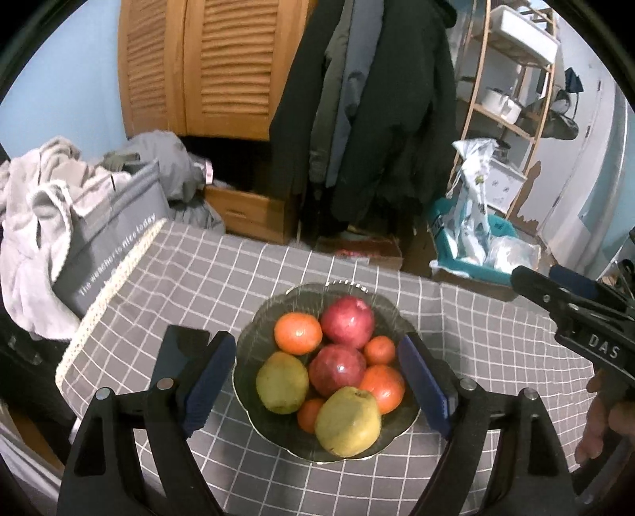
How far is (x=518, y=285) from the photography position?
0.120 metres

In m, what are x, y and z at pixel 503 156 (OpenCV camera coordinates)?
(0.707, -0.420, 0.639)

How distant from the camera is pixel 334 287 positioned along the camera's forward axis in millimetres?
360

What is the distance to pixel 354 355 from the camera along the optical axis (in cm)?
25.8

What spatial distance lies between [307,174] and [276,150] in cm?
10.4

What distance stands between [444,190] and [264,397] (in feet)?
2.099

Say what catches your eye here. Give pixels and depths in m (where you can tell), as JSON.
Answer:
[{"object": "tabletop", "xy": [246, 261], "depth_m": 0.403}, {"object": "glass bowl", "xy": [254, 345]}]

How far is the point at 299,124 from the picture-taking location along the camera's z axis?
1.659 feet

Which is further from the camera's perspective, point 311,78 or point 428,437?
point 311,78

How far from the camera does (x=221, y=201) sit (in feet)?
2.737

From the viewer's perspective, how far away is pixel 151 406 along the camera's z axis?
57 millimetres

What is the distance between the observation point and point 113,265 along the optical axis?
34.1 centimetres

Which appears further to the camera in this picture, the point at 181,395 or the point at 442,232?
the point at 442,232

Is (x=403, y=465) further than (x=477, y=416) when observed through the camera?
Yes

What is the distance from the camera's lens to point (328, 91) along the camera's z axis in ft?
1.410

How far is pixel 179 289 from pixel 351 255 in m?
0.575

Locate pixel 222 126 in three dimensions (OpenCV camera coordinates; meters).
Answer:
(-0.290, -0.435, 0.621)

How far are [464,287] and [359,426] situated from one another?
524 mm
